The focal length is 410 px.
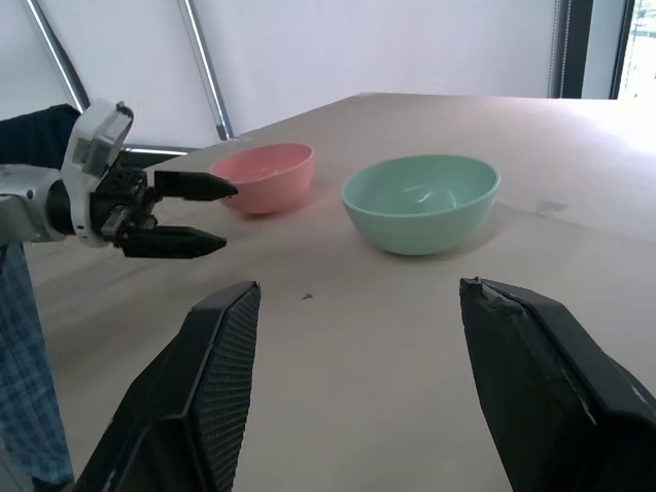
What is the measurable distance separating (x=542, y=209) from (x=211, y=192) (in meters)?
0.305

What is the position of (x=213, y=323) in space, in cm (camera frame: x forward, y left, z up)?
(7.4, 2.1, -1.4)

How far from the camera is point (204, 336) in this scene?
71 mm

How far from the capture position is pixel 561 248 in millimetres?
312

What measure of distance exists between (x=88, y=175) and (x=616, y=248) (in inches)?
15.74

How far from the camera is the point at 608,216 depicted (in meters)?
0.340

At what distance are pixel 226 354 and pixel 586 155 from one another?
502 mm

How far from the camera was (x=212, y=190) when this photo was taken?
385 mm

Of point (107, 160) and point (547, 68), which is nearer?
point (107, 160)

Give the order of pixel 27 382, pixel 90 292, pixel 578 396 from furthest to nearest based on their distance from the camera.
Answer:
pixel 27 382 → pixel 90 292 → pixel 578 396

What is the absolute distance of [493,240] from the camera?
33.8 cm

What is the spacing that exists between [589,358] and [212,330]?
0.203ft

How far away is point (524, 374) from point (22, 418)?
105.5 centimetres

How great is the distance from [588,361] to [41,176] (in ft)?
1.241

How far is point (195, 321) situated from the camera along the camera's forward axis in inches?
2.97

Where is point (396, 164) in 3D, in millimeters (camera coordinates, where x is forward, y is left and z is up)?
(398, -67, 79)

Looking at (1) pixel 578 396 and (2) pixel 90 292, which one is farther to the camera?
(2) pixel 90 292

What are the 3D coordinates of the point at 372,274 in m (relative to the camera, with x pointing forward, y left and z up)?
(0.326, -0.035, -0.023)

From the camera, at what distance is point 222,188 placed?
0.389 m

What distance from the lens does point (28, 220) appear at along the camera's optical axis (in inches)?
12.42

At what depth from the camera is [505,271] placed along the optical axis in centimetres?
30.1

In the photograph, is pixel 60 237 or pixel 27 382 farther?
pixel 27 382

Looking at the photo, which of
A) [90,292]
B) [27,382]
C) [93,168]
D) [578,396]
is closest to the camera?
[578,396]
